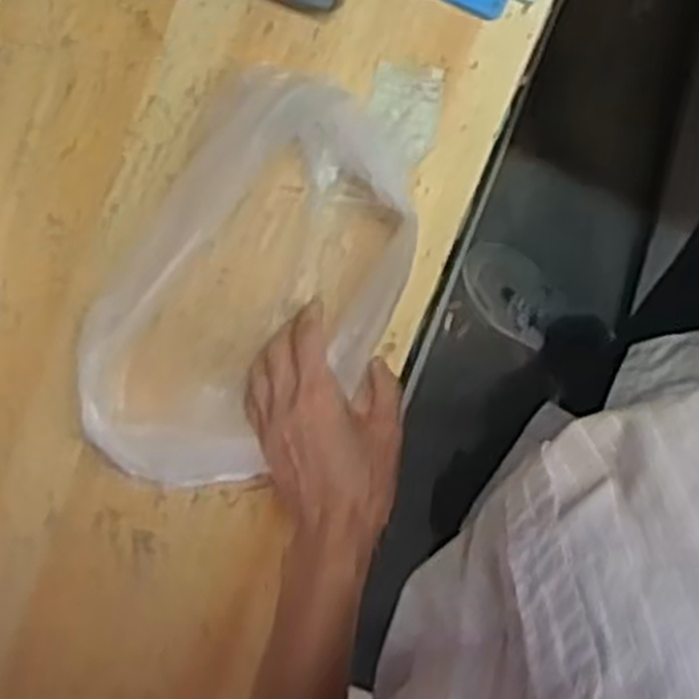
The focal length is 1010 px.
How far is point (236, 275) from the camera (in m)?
0.666
